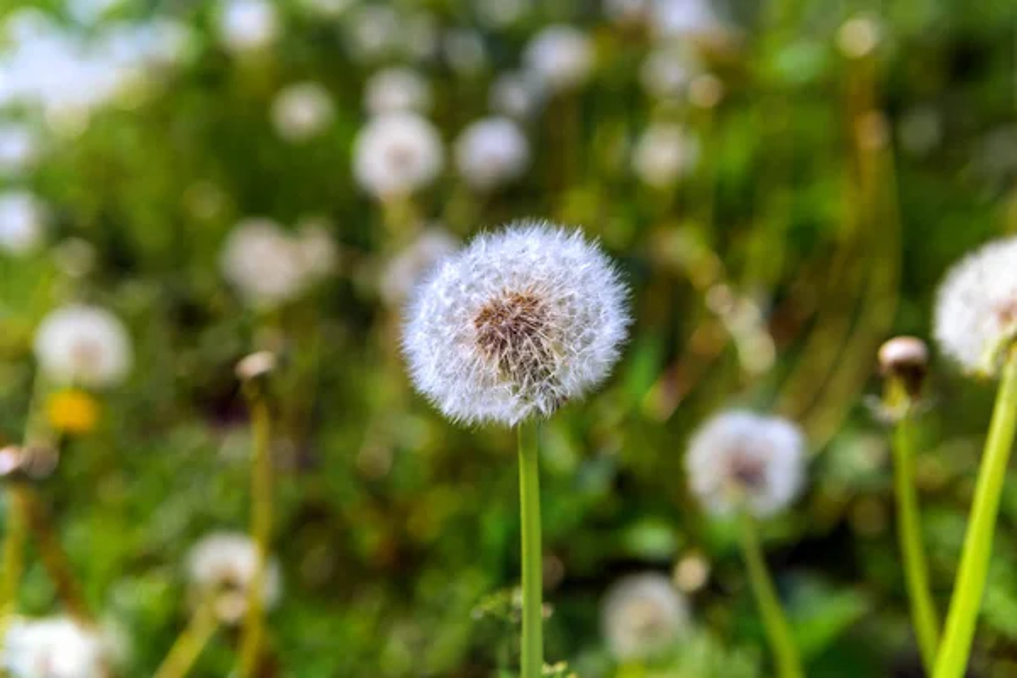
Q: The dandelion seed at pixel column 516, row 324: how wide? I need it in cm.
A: 4.5 cm
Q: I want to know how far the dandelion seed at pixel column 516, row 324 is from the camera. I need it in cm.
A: 28.9 cm
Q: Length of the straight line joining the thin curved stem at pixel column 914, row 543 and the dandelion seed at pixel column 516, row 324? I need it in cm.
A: 13.9 cm
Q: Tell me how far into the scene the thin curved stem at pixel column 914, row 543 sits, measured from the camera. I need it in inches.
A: 14.5 in
